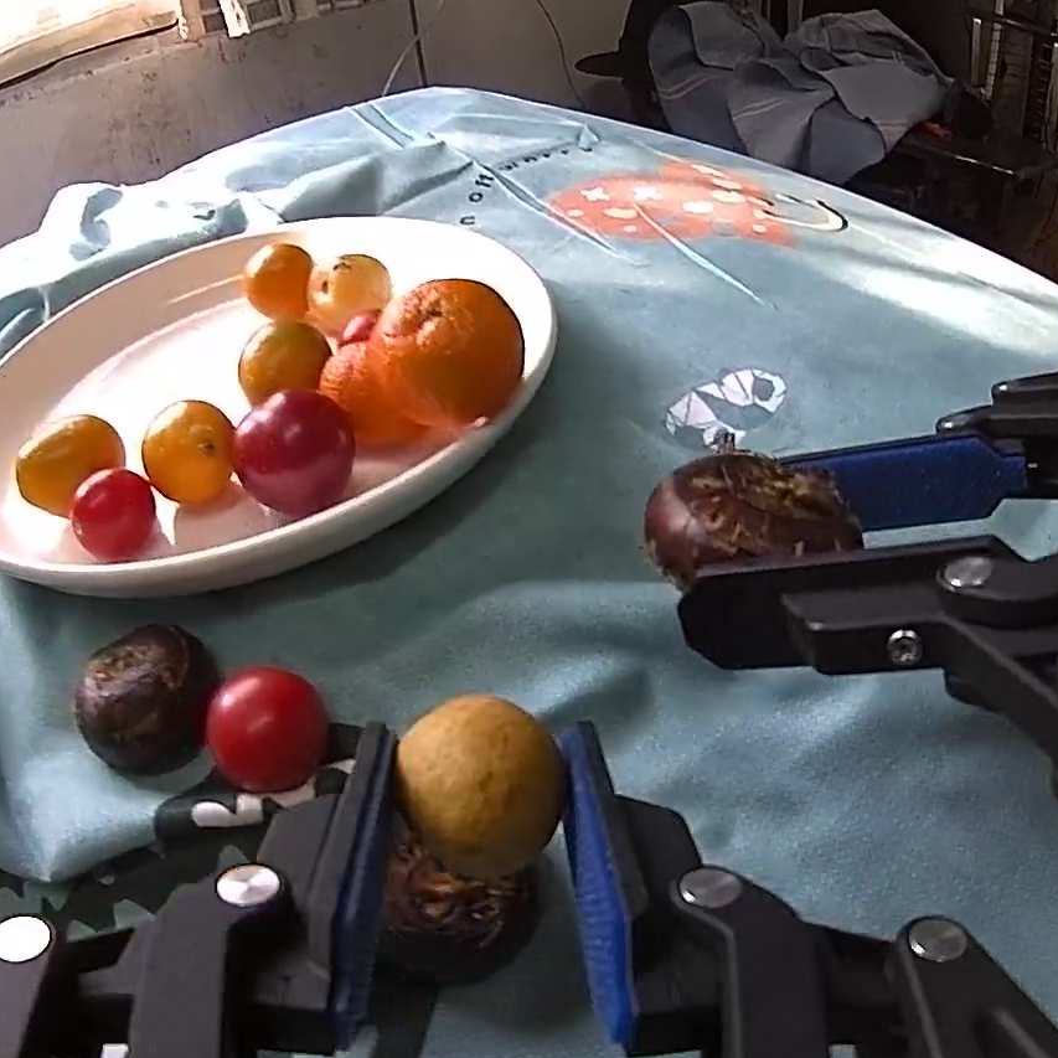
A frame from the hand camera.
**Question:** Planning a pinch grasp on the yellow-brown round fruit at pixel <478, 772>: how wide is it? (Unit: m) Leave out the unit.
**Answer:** 0.025

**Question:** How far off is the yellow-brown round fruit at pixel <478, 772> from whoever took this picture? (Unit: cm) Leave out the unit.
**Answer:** 10.6

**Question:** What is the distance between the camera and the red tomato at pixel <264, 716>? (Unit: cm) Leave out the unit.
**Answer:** 17.2

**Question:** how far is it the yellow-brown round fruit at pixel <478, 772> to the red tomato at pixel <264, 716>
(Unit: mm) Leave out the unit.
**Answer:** 83

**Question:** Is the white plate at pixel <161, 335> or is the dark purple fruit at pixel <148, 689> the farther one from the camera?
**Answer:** white plate

